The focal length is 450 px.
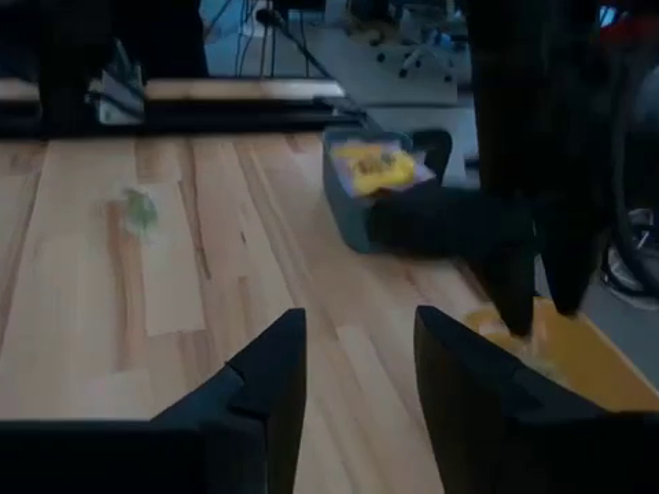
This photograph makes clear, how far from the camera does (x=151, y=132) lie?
1.739 feet

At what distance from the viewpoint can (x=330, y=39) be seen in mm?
3817

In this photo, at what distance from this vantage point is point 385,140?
0.50 m

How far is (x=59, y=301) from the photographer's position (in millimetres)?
323

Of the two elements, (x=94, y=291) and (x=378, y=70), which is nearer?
(x=94, y=291)

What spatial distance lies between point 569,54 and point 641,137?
1.89 inches

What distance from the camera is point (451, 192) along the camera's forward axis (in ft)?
0.70

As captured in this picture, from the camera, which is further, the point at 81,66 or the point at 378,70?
the point at 378,70

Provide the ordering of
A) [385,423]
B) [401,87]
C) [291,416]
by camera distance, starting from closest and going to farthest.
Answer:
[291,416] → [385,423] → [401,87]

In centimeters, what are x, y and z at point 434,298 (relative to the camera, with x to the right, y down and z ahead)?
(9.1, 4.5, 39.4)

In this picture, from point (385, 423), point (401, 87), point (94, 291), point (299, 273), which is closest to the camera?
point (385, 423)

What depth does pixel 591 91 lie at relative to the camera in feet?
0.68

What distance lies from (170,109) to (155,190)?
0.531 ft

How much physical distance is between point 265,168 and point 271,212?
88 millimetres

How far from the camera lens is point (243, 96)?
63.2 cm

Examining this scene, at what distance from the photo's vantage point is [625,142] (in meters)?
0.19

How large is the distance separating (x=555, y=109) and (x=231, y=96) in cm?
50.6

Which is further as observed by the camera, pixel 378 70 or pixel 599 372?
pixel 378 70

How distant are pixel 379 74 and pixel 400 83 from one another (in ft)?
0.62

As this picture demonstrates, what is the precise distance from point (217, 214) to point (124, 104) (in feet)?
0.68

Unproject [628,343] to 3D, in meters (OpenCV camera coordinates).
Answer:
(1.040, 0.338, 1.598)

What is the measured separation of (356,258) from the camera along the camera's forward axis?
1.371ft

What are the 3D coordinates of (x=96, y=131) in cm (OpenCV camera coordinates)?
(-27.1, -13.5, 50.5)
